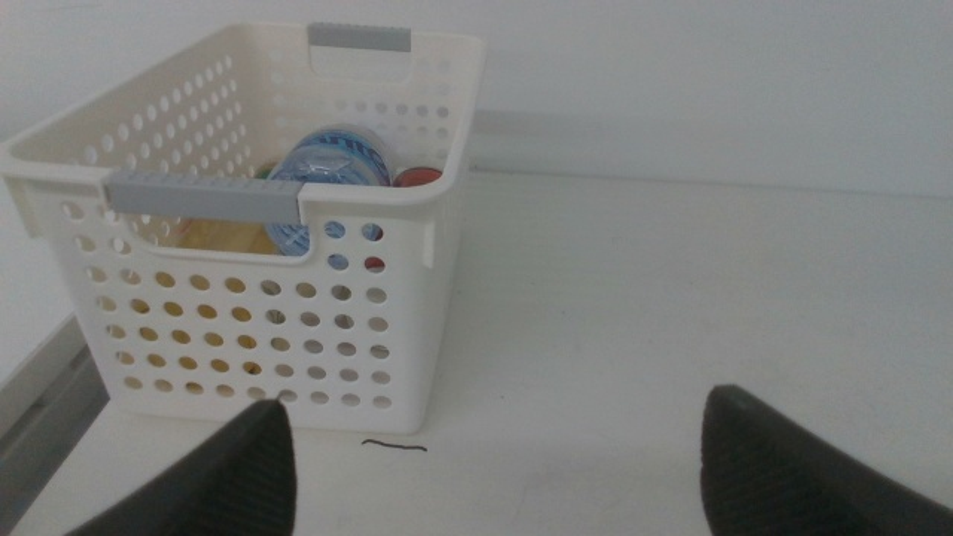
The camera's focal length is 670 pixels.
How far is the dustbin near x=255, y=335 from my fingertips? ~8.0 inches
